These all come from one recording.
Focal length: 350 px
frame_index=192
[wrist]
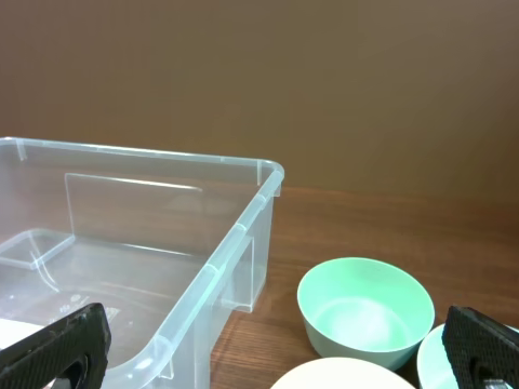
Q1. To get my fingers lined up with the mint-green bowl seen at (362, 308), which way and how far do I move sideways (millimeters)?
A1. Right 78 millimetres

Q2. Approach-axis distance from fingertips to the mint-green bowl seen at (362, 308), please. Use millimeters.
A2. 205 millimetres

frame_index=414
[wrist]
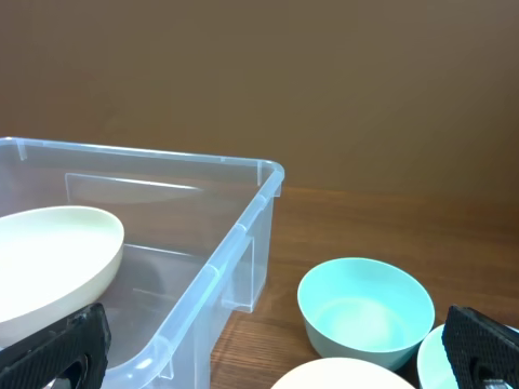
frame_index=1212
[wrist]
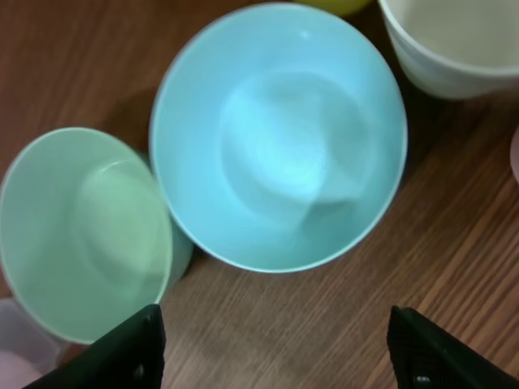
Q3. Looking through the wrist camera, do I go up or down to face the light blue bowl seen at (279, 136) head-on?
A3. Up

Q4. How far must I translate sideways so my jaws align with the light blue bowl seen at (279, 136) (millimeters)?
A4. Left 4 millimetres

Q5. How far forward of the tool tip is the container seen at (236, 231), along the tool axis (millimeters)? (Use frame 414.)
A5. 143 millimetres

